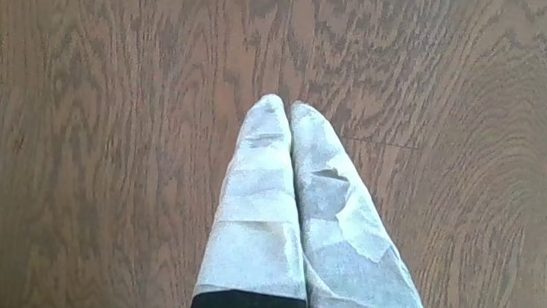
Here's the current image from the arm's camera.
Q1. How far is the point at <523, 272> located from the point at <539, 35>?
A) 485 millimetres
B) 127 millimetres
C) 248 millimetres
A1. C)

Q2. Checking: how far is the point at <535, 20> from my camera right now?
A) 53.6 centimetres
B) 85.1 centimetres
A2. A)

